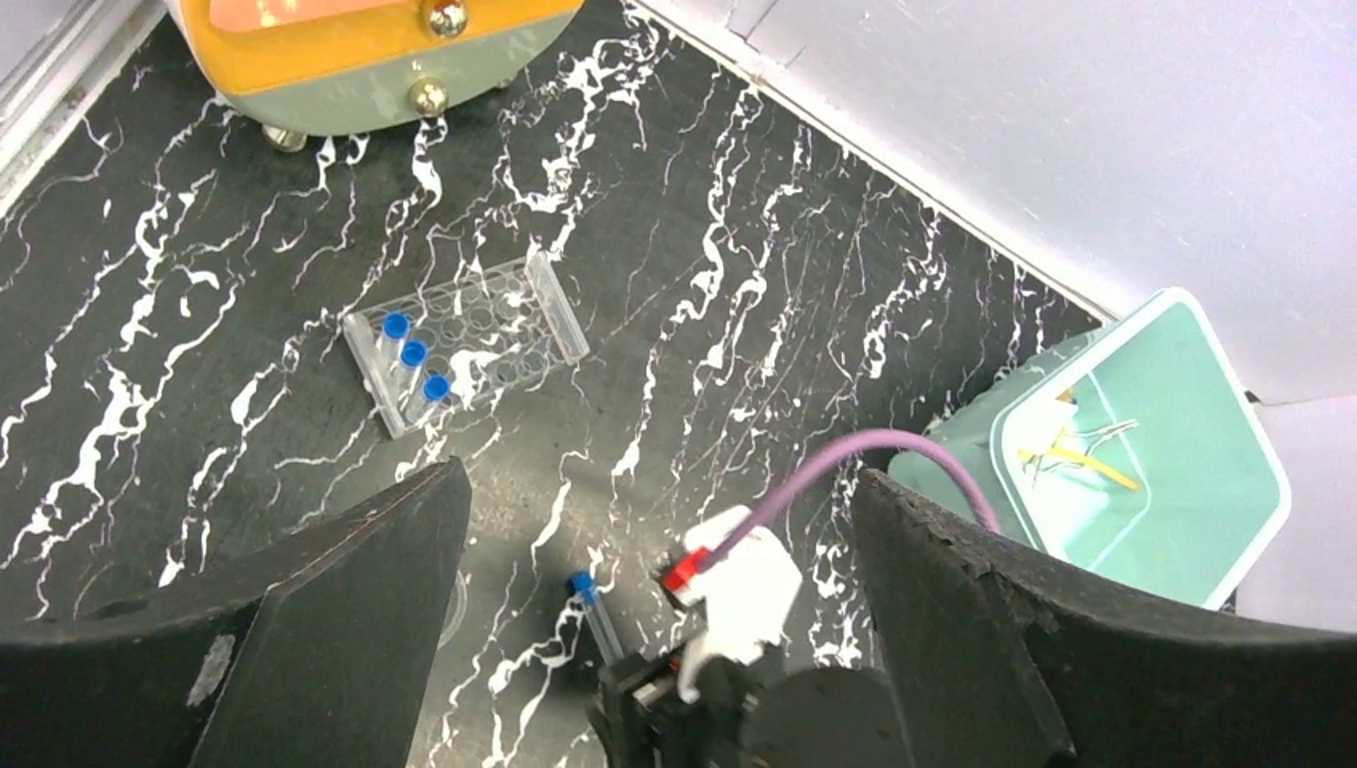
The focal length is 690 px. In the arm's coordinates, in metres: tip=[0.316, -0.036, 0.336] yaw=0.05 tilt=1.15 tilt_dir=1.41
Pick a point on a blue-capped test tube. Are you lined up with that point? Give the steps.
Blue-capped test tube: at (596, 616)
Spot straight below the gripper: (445, 525)
Gap right in the image: about 0.099 m
Gap up in the image: about -0.058 m
Image right, in the arm's axes = (cos(yaw), sin(yaw)) = (cos(0.05), sin(0.05)) = (0.999, 0.050)
Image up, in the arm's axes = (-sin(yaw), cos(yaw)) = (-0.050, 0.999)
Move = gap right * image right + gap up * image up = 0.099 * (0.999, 0.050) + (-0.058) * (-0.050, 0.999) = (0.102, -0.053) m
New position = tip + move = (0.316, -0.036) + (0.102, -0.053) = (0.418, -0.089) m
Length of the move = sqrt(0.102^2 + (-0.053)^2) = 0.115 m
Lined up (within 0.02 m)? 0.115 >= 0.02, so no
